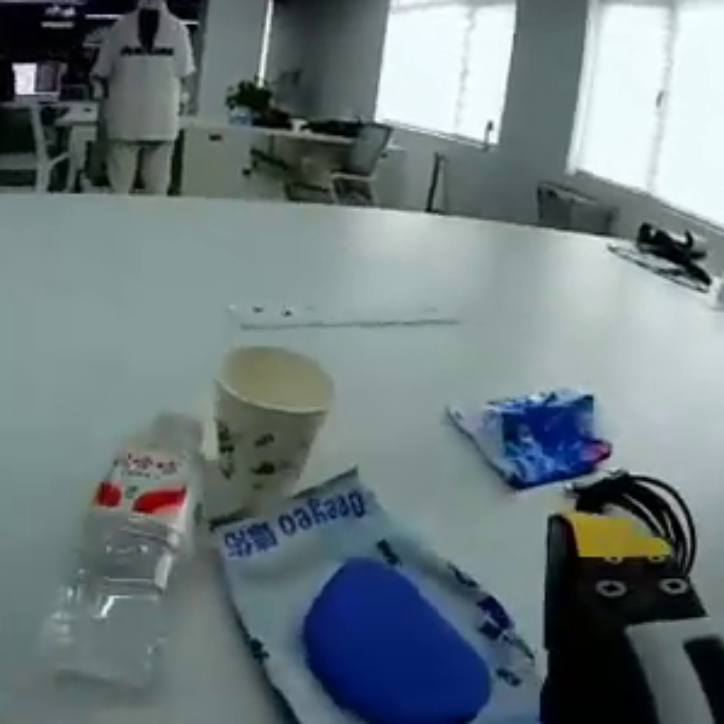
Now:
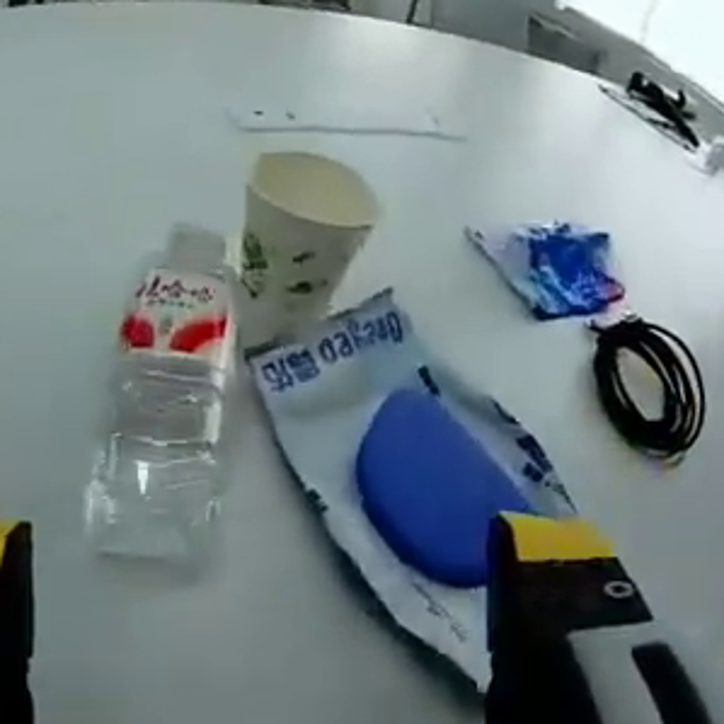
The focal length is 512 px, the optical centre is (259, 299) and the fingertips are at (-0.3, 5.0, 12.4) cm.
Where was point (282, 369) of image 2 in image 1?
[241, 538]
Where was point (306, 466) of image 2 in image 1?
[254, 621]
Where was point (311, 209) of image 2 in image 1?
[270, 397]
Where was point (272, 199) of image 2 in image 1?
[232, 389]
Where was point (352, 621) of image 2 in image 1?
out of view
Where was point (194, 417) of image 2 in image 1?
[146, 563]
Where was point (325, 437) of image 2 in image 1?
[277, 598]
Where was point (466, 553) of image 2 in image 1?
[408, 702]
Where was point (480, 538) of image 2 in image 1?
[424, 689]
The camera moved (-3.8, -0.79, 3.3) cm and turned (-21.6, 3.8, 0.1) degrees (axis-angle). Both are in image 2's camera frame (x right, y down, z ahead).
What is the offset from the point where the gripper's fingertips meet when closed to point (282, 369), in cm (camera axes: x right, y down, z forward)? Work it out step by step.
Same point in image 1: (241, 538)
Lens distortion: large, but it has little effect on this depth
Without the rotation = (241, 538) rotated by (21.6, -3.8, -0.1) degrees = (210, 330)
Shift in x = 210 − 282 = -72 px
Pixels from centre = 210 − 259 = -49 px
Depth = (focal length × move right − pixels from centre × move ahead) / shift = (512 × (-3.8) − (-49) × 3.3) / (-72) = (-1945.6 − (-161.7)) / (-72) = -1783.9 / (-72) = 24.8 cm
Right of the camera = (x − centre x) × depth / focal length = (282 − 259) × 24.8 / 512 = 1.1 cm
Down from the camera = (y − centre y) × depth / focal length = (369 − 299) × 24.8 / 512 = 3.4 cm
Offset = (right, down, depth) − fingertips = (1.1, 3.4, 24.8) − (-0.3, 5.0, 12.4) = (1.4, -1.6, 12.4) cm
Would the fingertips close on that exact spot? no
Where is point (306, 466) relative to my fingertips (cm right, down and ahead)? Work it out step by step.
Same point in image 1: (254, 621)
Lens distortion: large, but it has little effect on this depth
Without the rotation = (254, 621) rotated by (21.6, -3.8, -0.1) degrees = (223, 395)
Shift in x = 223 − 306 = -83 px
Pixels from centre = 223 − 259 = -36 px
Depth = (focal length × move right − pixels from centre × move ahead) / shift = (512 × (-3.8) − (-36) × 3.3) / (-83) = (-1945.6 − (-118.8)) / (-83) = -1826.8 / (-83) = 22.0 cm
Right of the camera ≈ 2.1 cm
Down from the camera ≈ 7.5 cm
Offset = (right, down, depth) − fingertips = (2.1, 7.5, 22.0) − (-0.3, 5.0, 12.4) = (2.4, 2.5, 9.6) cm
Would the fingertips close on that exact spot? no
